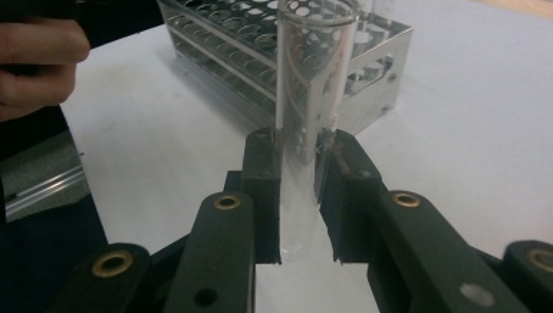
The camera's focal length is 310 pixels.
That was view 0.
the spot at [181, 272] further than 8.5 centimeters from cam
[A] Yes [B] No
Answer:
[B] No
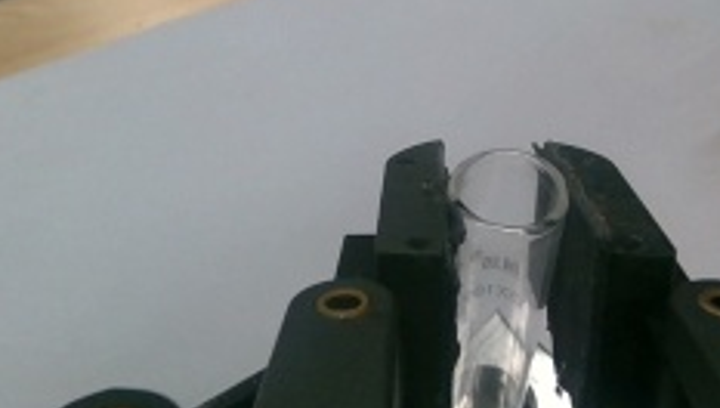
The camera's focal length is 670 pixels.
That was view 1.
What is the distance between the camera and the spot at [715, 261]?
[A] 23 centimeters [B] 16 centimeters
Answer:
[A] 23 centimeters
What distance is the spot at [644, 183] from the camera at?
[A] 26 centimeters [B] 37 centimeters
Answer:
[A] 26 centimeters
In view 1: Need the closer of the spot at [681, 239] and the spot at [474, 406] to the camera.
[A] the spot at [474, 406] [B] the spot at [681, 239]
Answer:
[A] the spot at [474, 406]
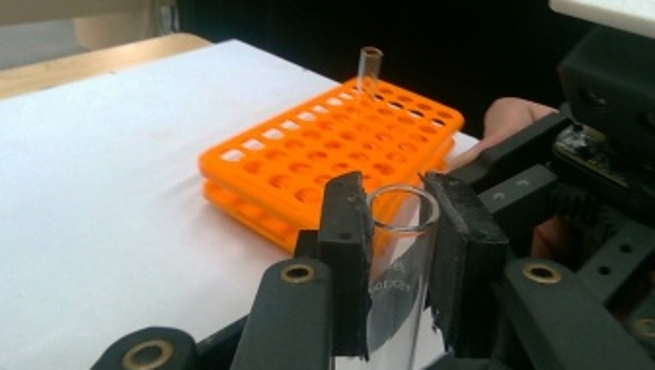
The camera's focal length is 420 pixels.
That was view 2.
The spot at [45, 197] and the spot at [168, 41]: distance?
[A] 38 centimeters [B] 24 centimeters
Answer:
[A] 38 centimeters
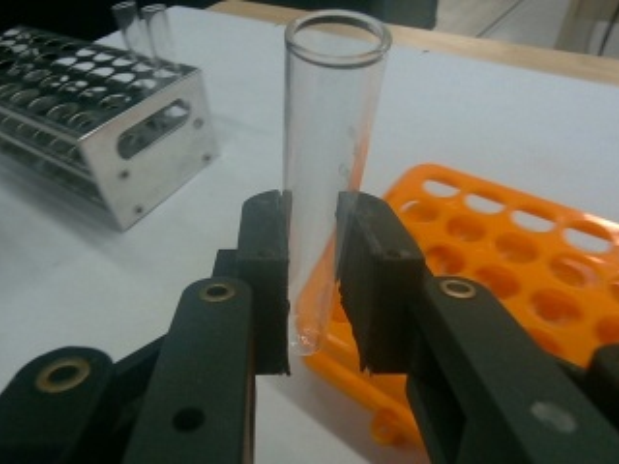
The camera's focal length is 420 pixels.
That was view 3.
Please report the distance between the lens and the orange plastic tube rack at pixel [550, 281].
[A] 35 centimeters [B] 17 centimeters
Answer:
[B] 17 centimeters
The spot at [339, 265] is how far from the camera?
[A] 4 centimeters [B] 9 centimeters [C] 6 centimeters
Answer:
[B] 9 centimeters
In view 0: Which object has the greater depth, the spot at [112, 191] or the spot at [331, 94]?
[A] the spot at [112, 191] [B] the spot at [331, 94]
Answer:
[A] the spot at [112, 191]
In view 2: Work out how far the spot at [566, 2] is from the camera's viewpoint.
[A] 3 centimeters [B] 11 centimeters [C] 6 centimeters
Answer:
[B] 11 centimeters
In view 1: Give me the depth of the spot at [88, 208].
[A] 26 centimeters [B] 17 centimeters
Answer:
[A] 26 centimeters
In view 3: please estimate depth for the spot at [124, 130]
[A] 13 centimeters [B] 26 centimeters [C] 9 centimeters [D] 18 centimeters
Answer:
[B] 26 centimeters
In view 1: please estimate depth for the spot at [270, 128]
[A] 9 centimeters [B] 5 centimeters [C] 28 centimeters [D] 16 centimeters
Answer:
[C] 28 centimeters
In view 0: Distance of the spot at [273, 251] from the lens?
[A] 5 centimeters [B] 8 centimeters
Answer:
[B] 8 centimeters
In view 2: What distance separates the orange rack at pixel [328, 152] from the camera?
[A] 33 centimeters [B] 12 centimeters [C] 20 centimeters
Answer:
[A] 33 centimeters
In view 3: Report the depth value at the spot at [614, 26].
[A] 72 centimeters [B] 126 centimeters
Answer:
[B] 126 centimeters
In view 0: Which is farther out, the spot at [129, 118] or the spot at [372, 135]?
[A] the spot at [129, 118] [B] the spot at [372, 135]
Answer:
[A] the spot at [129, 118]
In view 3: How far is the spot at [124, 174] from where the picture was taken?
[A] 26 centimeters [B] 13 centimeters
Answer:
[A] 26 centimeters
